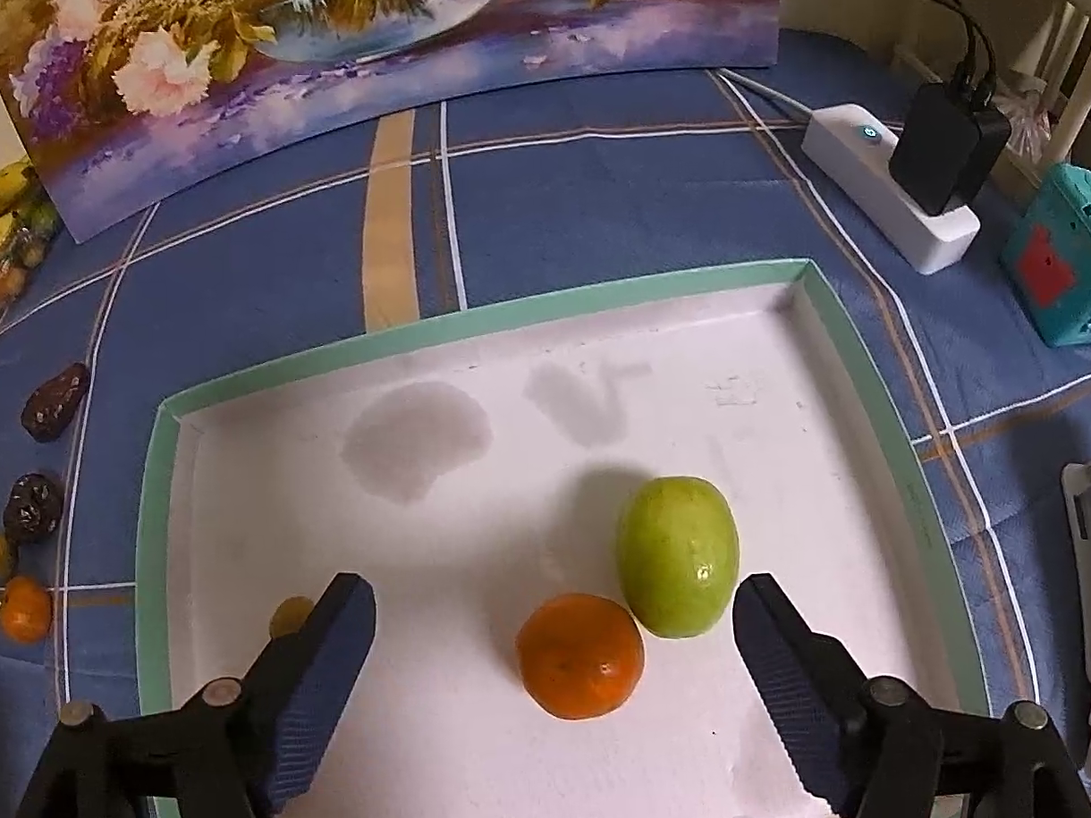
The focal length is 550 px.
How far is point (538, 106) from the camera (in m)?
0.310
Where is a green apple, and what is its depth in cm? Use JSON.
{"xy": [679, 553], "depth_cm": 15.2}
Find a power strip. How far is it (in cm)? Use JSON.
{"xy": [848, 141], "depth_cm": 24.7}
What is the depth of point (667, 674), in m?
0.170
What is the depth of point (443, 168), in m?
0.283
